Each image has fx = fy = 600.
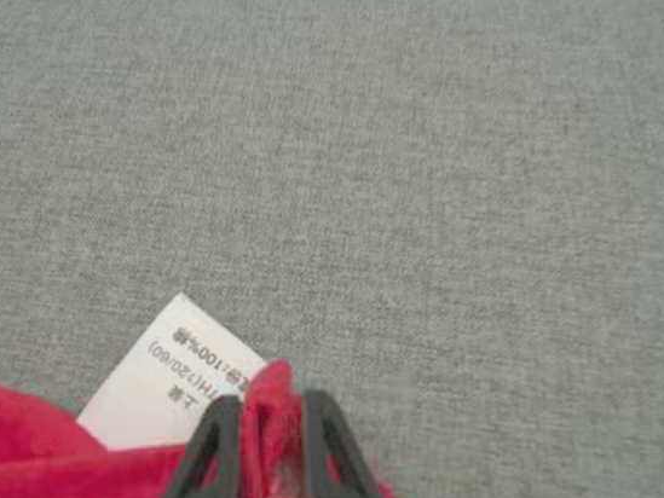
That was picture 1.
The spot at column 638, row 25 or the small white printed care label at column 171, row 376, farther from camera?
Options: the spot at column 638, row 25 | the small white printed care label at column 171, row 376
the spot at column 638, row 25
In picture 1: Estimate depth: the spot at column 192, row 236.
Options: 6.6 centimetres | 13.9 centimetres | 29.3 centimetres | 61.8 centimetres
13.9 centimetres
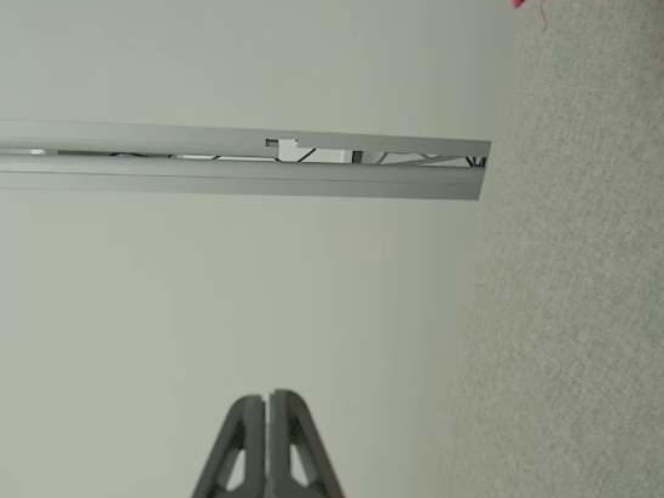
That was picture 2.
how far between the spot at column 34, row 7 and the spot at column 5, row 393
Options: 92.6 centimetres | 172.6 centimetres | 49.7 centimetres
49.7 centimetres
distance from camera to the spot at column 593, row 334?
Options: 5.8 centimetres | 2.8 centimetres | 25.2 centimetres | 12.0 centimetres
25.2 centimetres
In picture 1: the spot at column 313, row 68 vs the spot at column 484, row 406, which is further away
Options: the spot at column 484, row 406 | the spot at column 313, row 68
the spot at column 313, row 68
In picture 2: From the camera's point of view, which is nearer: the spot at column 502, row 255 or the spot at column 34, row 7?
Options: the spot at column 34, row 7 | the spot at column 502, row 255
the spot at column 502, row 255
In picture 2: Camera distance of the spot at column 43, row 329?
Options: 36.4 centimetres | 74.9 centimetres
74.9 centimetres
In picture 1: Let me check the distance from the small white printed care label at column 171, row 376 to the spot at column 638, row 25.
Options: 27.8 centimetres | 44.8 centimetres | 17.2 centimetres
17.2 centimetres
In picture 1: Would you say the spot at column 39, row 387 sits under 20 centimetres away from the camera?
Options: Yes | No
Yes
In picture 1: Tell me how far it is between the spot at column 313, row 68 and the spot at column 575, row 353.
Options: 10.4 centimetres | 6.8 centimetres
10.4 centimetres
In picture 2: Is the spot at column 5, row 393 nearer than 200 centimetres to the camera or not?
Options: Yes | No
Yes
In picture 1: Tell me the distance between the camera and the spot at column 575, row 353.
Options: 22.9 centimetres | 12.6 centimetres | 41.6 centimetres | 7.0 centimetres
12.6 centimetres
